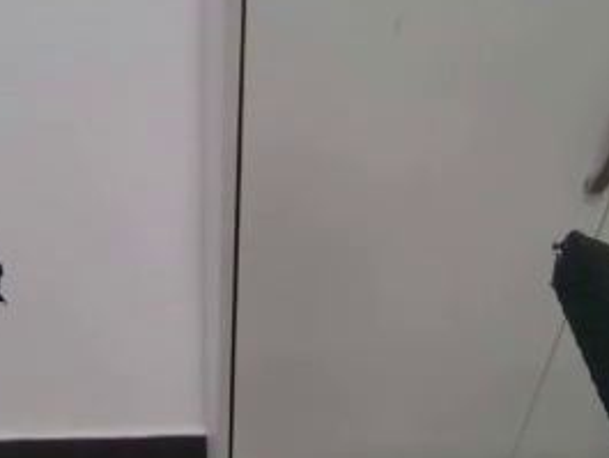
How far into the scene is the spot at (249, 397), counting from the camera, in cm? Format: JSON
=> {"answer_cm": 47}
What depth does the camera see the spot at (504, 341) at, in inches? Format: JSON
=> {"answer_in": 19}
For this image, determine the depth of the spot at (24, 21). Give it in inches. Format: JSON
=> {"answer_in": 22}
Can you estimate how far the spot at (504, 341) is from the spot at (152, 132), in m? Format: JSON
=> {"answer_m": 0.32}
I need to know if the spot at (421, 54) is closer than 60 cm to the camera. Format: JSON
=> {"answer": true}
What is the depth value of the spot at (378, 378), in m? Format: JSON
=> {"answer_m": 0.48}
